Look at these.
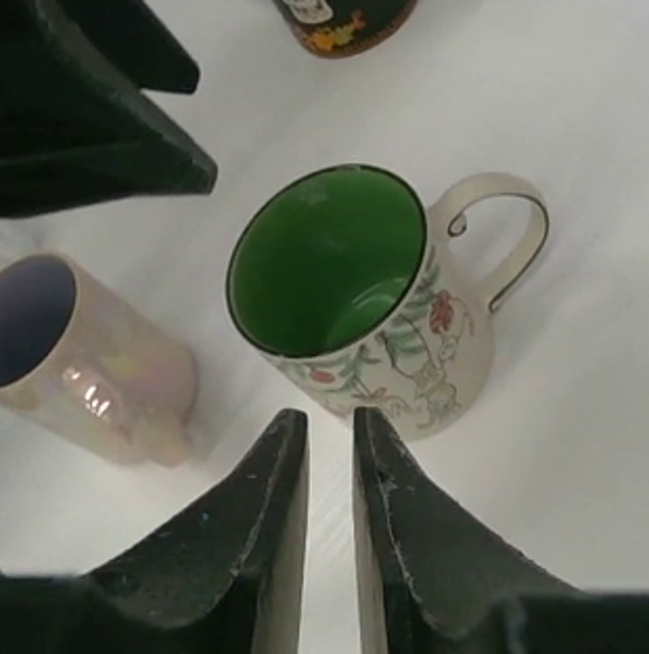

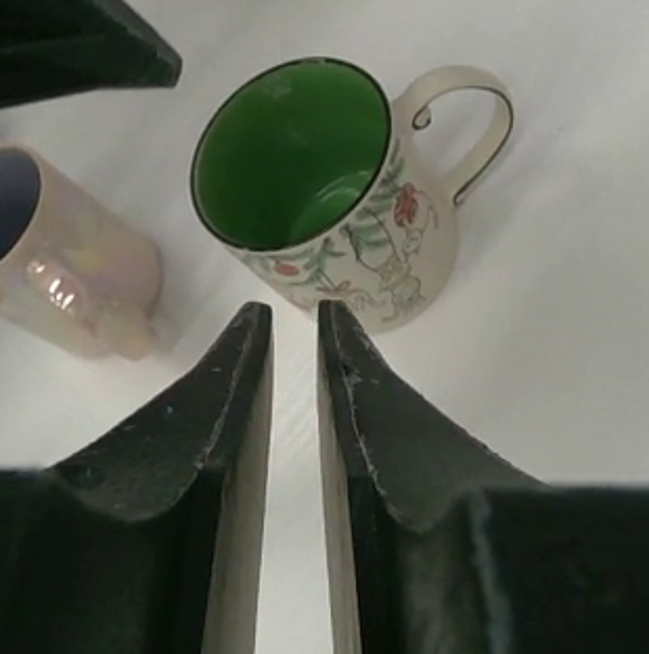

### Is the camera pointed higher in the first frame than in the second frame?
yes

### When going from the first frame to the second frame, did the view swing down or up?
down

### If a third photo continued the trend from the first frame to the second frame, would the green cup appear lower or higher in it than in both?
higher

